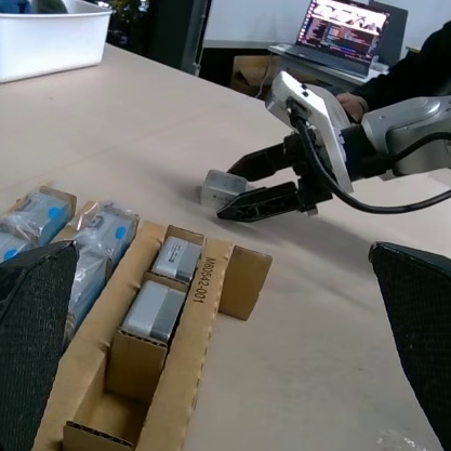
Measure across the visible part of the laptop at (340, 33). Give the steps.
Actual size ≈ 27.0 cm
Opposite edges: (304, 22), (379, 45)
Size in pixels = √((379 - 304)² + (45 - 22)²) = 78 px
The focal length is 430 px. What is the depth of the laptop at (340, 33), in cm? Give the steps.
Distance = focal length · actual size / size in pixels = 430 · 27.0 / 78 = 148.8 cm
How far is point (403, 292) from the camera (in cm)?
8.8
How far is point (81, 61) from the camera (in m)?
0.689
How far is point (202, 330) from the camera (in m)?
0.203
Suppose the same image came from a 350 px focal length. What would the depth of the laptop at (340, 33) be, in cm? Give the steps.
Distance = focal length · actual size / size in pixels = 350 · 27.0 / 78 = 121.2 cm
